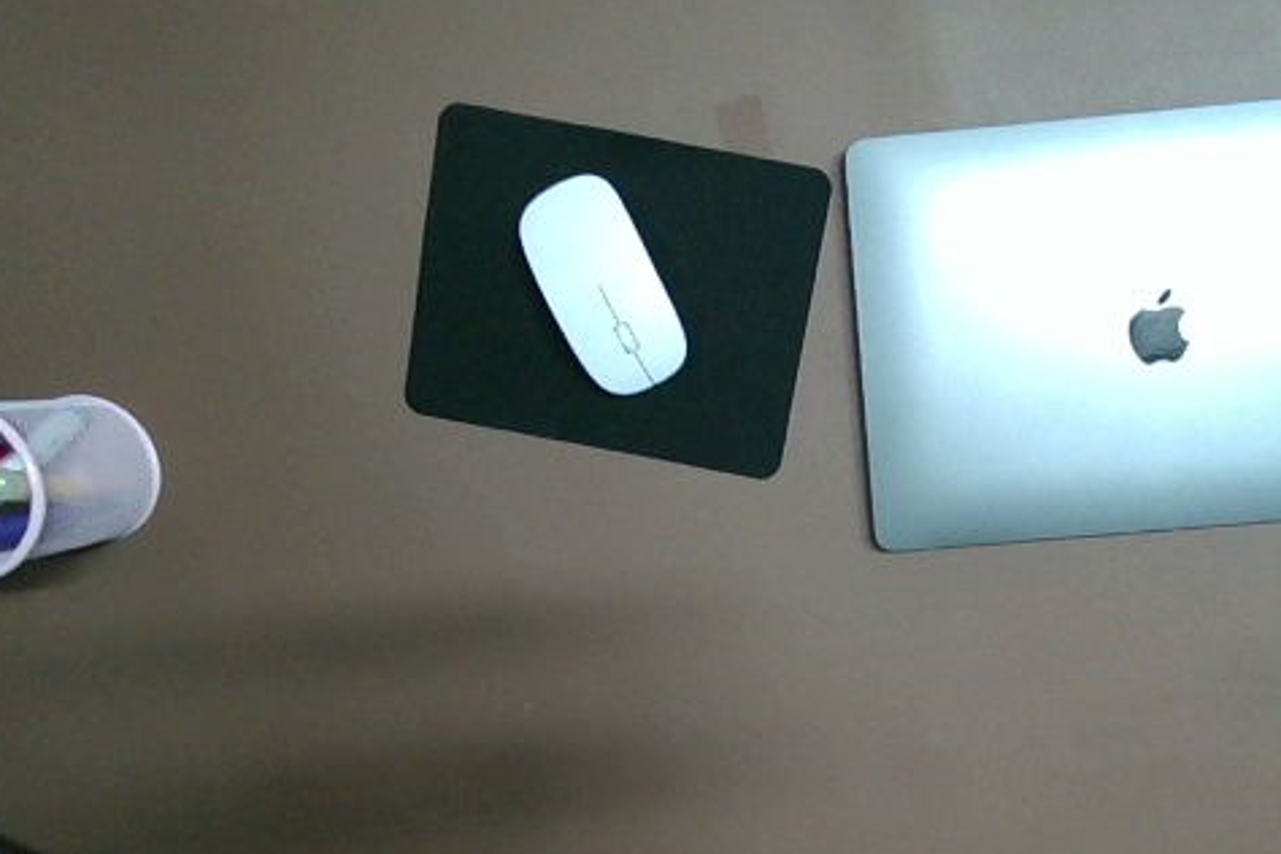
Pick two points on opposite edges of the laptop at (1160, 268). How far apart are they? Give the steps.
Physical size ≈ 21.0 cm
Opposite edges: (1147, 114), (1183, 529)
Size in pixels = √((1183 - 1147)² + (529 - 114)²) = 417 px
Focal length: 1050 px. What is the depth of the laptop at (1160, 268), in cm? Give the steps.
Depth = focal length · physical size / size in pixels = 1050 · 21.0 / 417 = 52.9 cm
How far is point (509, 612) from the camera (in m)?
0.580
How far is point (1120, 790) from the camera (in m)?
0.583
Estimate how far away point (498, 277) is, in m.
0.548
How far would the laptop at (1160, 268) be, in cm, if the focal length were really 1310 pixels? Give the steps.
Depth = focal length · physical size / size in pixels = 1310 · 21.0 / 417 = 66.0 cm
